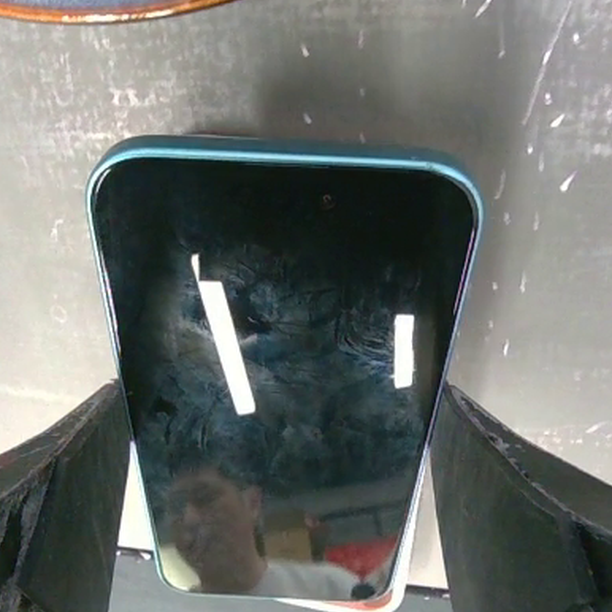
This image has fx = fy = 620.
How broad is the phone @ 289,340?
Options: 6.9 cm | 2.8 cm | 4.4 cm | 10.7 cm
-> 6.9 cm
